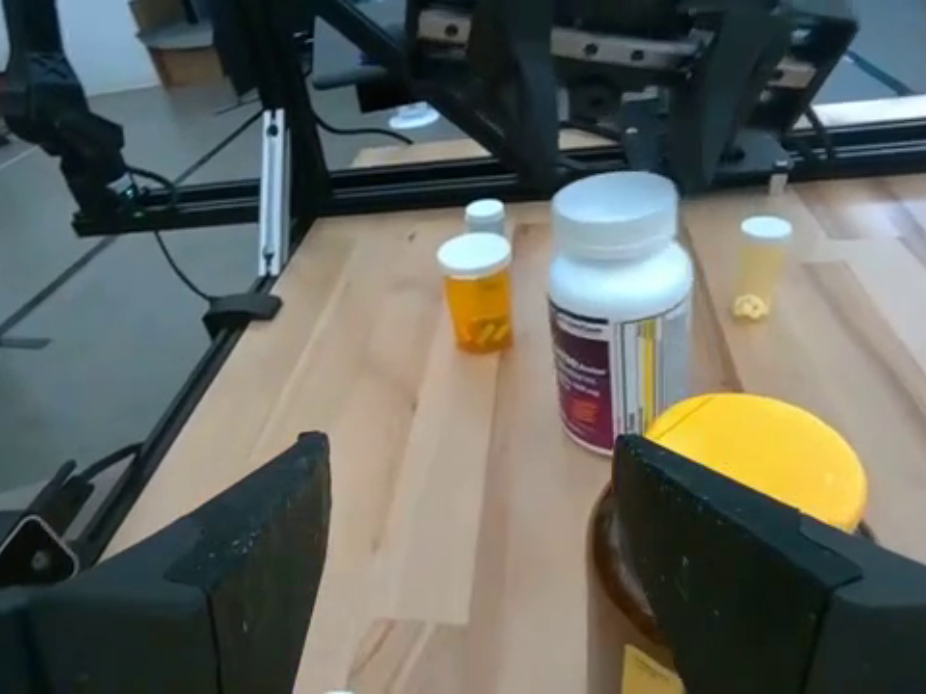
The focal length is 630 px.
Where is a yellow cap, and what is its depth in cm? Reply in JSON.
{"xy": [759, 440], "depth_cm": 14.4}
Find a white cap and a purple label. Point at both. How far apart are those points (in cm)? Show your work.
White cap: at (612, 209), depth ≈ 25.9 cm
Purple label: at (577, 334), depth ≈ 28.3 cm
Difference across the image ≈ 5.2 cm
Depth difference = 28.3 - 25.9 = 2.4 cm
Straight-line distance = sqrt(difference across the image^2 + depth difference^2) = sqrt(5.2^2 + 2.4^2) = 5.7 cm
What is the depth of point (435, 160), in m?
0.634
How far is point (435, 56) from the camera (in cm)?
28.8
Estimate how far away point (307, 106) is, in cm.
56.1
